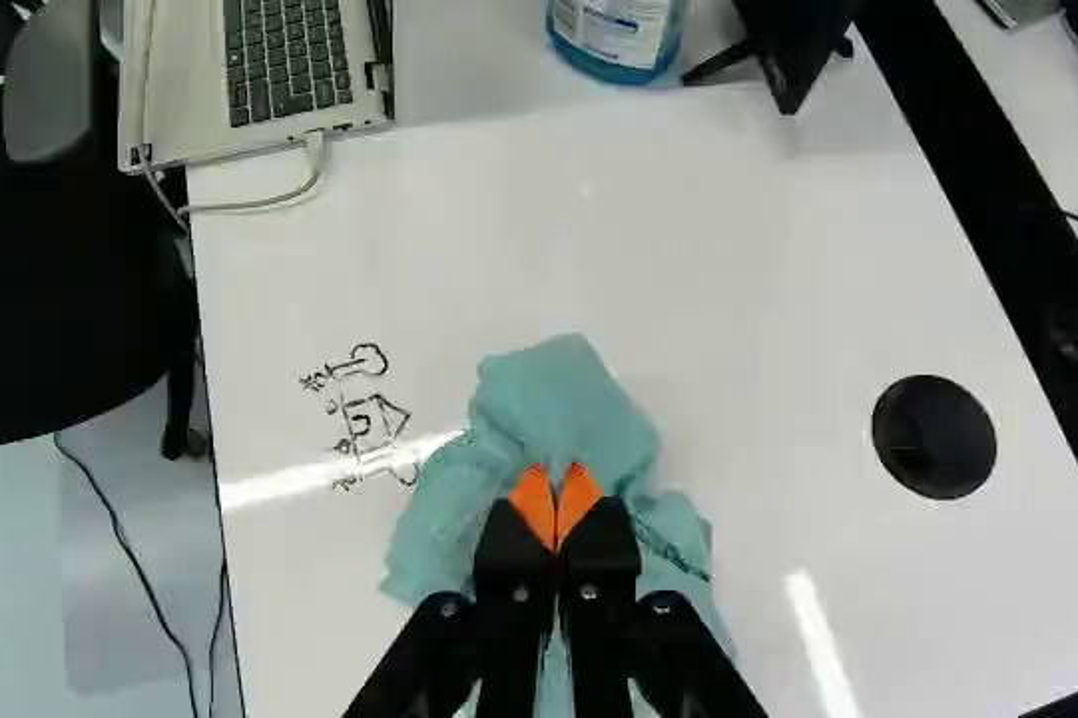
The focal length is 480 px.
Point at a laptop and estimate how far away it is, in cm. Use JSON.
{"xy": [268, 38], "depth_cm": 40.0}
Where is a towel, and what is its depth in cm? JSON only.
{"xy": [546, 407], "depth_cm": 20.3}
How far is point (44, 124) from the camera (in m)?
0.442
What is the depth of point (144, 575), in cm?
105.0
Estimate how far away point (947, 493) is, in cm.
33.2
